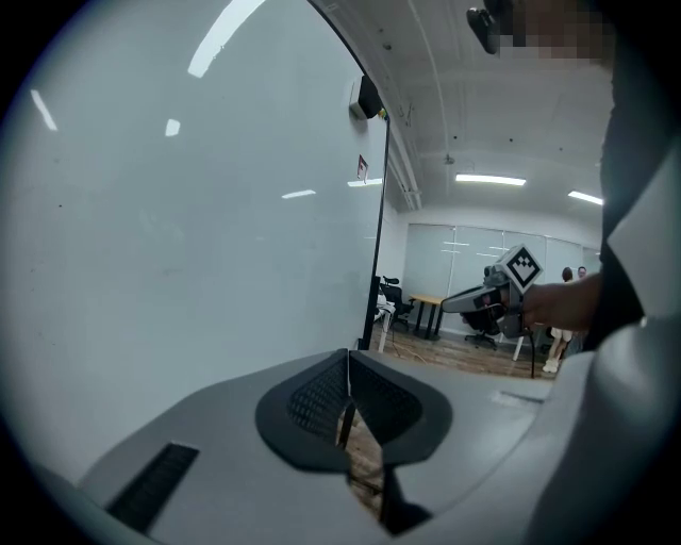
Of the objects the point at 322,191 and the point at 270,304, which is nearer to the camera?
the point at 270,304

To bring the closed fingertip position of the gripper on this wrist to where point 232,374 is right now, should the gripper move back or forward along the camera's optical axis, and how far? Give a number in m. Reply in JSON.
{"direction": "forward", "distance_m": 0.033}

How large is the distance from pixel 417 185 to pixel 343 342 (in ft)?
11.590

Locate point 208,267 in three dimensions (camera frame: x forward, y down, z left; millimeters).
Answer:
(119, -3, 120)

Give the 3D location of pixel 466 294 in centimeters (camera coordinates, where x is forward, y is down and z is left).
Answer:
(26.2, 4.4, -23.8)

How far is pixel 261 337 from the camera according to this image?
0.176 meters

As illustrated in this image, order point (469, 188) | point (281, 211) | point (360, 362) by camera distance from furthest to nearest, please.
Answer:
point (469, 188) → point (281, 211) → point (360, 362)

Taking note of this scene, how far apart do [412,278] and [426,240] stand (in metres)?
0.945

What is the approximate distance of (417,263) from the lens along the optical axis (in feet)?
11.514

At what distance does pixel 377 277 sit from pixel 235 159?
43.2cm

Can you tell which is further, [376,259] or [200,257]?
[376,259]

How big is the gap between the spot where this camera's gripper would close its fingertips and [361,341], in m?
0.375

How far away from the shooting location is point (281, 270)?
193 millimetres

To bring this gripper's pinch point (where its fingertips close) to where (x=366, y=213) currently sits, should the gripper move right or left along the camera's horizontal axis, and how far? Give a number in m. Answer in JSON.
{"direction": "right", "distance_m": 0.052}

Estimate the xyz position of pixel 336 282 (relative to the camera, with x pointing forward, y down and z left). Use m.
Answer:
(0.309, 0.021, 0.010)

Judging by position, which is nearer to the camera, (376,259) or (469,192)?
(376,259)

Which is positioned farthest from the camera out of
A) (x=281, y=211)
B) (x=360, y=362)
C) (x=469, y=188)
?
(x=469, y=188)

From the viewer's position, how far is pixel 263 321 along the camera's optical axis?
0.582 feet

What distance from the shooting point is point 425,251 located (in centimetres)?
342.4

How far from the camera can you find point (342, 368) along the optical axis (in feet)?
0.312

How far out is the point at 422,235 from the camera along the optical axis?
3.447m

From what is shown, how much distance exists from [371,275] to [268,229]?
34.2 cm

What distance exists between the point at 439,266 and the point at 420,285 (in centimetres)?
61.2

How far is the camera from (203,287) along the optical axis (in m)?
0.117

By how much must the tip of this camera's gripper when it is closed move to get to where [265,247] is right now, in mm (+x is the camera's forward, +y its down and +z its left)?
(59, -80, 94)

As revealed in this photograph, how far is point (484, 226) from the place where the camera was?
2.690 metres

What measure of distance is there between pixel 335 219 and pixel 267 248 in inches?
5.67
